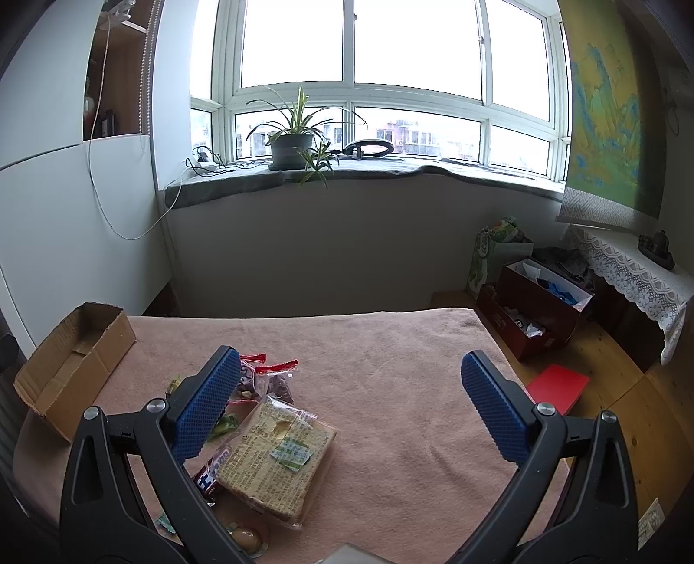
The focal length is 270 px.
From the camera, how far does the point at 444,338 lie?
0.393m

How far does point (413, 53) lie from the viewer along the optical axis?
1.164 meters

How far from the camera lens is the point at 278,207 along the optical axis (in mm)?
770

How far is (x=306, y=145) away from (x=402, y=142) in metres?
0.887

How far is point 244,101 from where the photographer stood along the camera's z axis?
1.200 meters

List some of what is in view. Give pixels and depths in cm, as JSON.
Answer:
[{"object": "potted plant", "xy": [291, 143], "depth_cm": 74.4}, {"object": "wrapped bread slice", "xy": [278, 456], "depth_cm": 19.2}, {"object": "dark red box", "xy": [534, 312], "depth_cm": 65.2}, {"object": "red book", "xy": [558, 388], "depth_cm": 48.2}]

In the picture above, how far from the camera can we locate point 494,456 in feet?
0.679

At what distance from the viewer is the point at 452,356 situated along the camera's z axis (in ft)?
1.168

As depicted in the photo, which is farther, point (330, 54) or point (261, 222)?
point (330, 54)

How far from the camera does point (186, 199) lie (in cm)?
72.3

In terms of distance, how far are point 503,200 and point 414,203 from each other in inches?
14.05

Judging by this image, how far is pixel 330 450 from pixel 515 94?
211.8cm

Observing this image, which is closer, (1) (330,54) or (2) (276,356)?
(2) (276,356)

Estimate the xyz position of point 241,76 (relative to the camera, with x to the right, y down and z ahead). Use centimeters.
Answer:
(-61.1, -113.6, 112.8)

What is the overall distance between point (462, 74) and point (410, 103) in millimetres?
461

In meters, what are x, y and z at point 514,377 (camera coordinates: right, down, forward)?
(0.231, 0.143, 0.299)

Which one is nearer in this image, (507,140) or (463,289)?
(463,289)

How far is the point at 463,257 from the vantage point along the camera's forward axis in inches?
36.35
